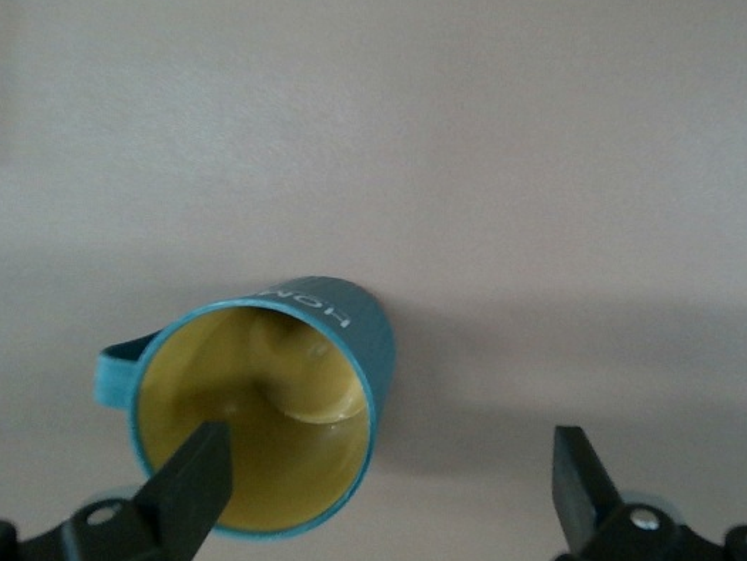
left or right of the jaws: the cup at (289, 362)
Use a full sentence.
To bring the tool in line with the cup at (289, 362), nudge it left.
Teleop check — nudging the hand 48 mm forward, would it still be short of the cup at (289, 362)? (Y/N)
Y
